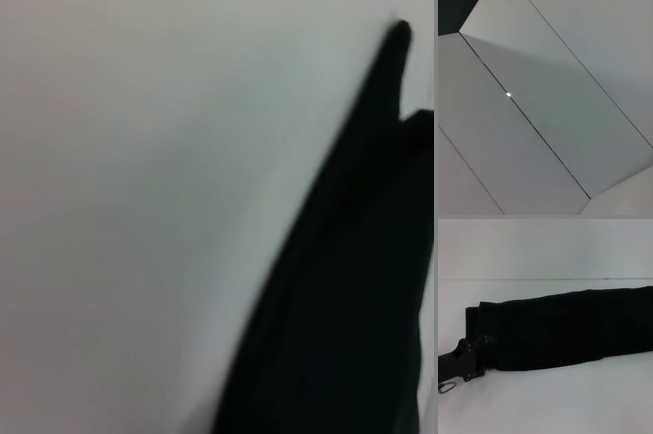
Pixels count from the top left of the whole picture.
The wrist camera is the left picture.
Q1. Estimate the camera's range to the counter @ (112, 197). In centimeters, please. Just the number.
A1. 10.0

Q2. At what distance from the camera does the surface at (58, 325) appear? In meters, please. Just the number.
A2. 0.094

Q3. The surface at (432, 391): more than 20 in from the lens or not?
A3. Yes.

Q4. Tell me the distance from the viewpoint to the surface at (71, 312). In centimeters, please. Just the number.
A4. 9.7

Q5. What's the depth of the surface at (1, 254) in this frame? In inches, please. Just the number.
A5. 3.2

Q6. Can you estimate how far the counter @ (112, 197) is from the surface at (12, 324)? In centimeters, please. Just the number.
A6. 2.7

